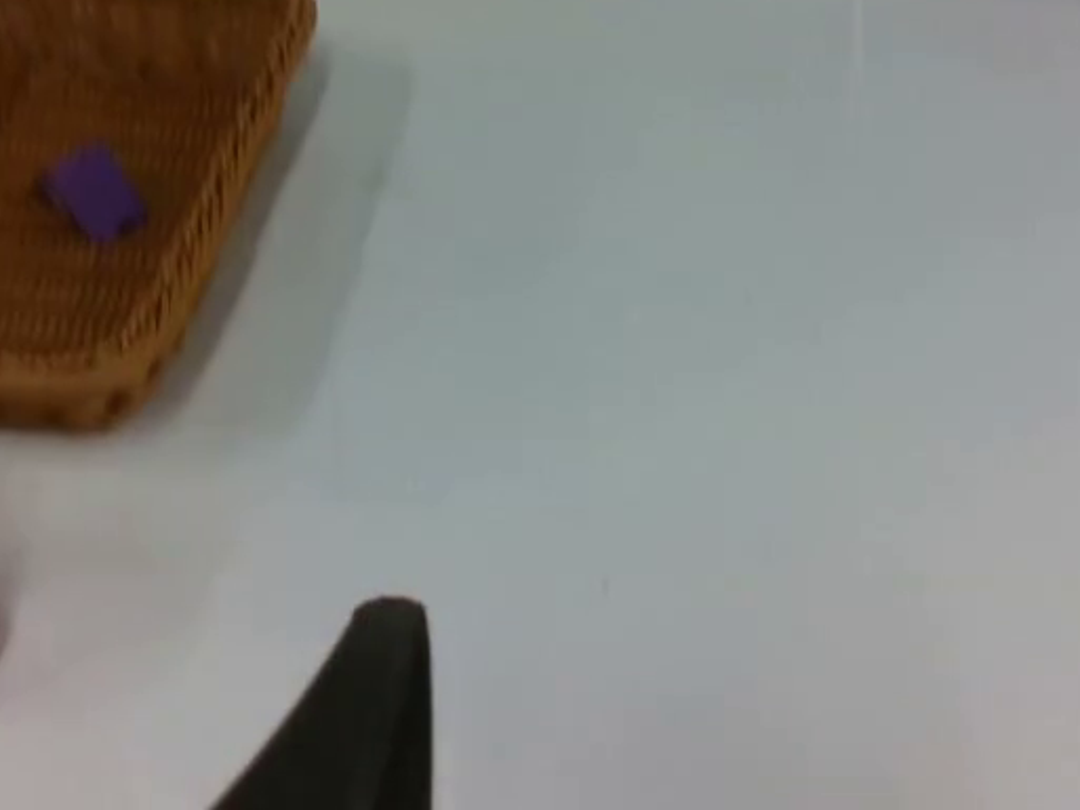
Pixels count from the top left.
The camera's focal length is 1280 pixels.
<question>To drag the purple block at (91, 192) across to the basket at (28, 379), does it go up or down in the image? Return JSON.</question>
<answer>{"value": "down"}</answer>
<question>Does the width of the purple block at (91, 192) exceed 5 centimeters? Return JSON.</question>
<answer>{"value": false}</answer>
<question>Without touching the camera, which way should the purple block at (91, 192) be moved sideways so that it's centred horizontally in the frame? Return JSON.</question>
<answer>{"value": "right"}</answer>
